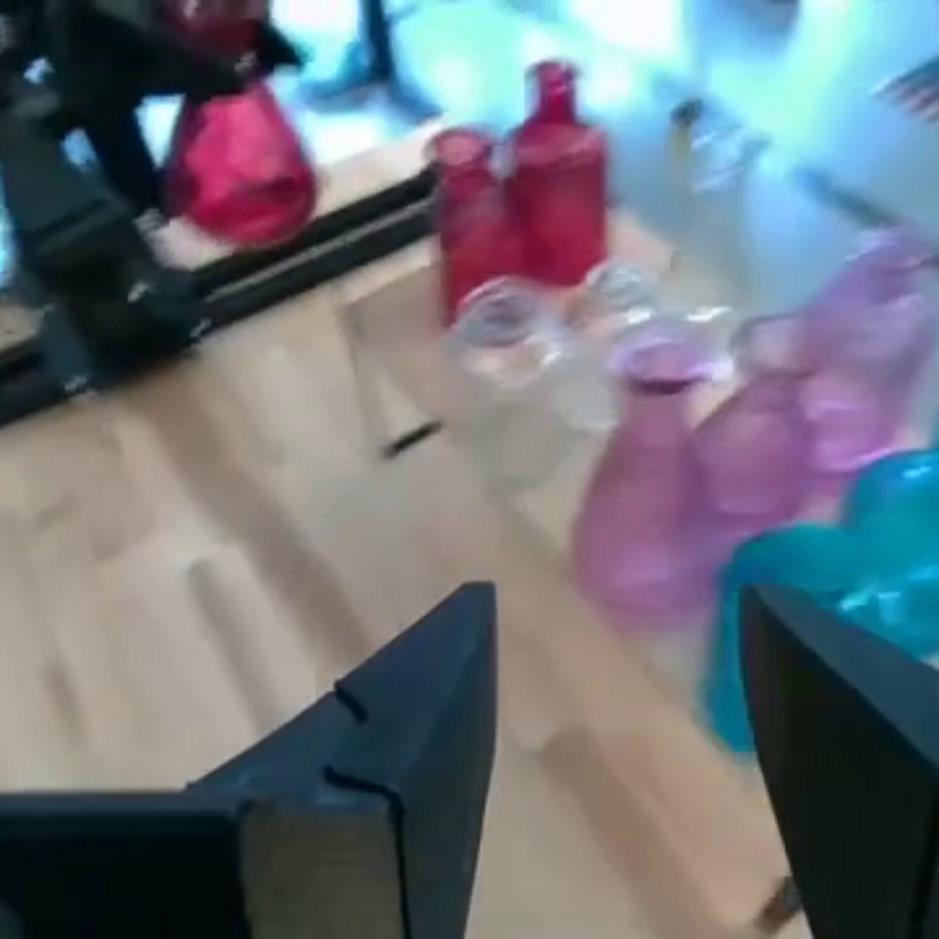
If the picture were mirrored horizontally, on which side of the red vase @ (556, 186) would the pink vase @ (752, 442) show up, left or right?
Answer:
left
Making a two-panel strip of the red vase @ (556, 186) and the pink vase @ (752, 442) arranged as they are in the photo, which panel goes on the left, the red vase @ (556, 186) or the pink vase @ (752, 442)?
Answer:
the red vase
If a banner gradually covered the image from the bottom up, which of the pink vase @ (752, 442) or the red vase @ (556, 186) would be hidden first?
Answer:
the pink vase
In top-left-origin pixel coordinates, would checking whether the y of the pink vase @ (752, 442) exceeds the y of the red vase @ (556, 186) return true?
Answer:
yes
